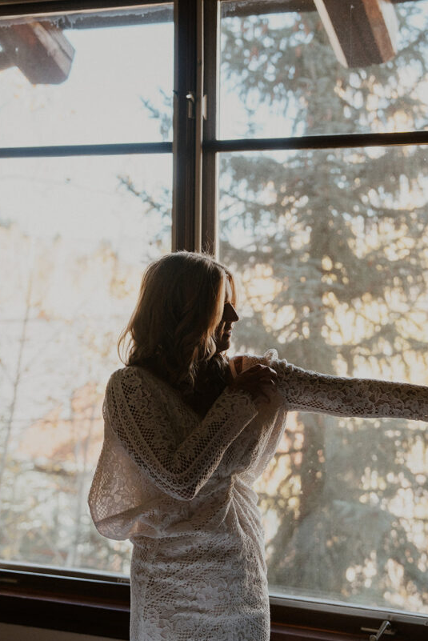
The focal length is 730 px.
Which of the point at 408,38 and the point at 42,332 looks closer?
the point at 408,38

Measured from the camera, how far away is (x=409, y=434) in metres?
2.36

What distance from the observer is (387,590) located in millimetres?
2365

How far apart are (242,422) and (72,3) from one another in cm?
183

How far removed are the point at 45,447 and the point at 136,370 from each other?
119 centimetres

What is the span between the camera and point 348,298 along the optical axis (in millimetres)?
2418

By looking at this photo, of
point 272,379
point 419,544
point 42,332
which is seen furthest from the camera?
point 42,332

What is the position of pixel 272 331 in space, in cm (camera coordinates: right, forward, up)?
(20, 249, -4)

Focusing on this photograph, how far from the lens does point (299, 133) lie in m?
2.47

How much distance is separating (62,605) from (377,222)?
173 centimetres

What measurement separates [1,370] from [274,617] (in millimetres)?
1368

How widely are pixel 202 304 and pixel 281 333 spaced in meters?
0.76

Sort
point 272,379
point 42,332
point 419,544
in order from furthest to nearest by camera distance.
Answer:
point 42,332 → point 419,544 → point 272,379

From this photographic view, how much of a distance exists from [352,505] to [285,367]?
2.49 feet

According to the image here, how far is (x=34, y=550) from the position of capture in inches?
110

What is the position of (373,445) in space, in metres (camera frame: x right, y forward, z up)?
(0.52, 2.39, -0.41)

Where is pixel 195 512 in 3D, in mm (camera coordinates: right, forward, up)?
(-45, 1788, -470)

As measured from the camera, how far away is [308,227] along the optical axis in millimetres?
2467

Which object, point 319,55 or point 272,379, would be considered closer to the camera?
point 272,379

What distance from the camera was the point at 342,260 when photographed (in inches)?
95.7

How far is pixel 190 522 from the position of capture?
178 centimetres

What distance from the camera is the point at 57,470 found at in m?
2.76
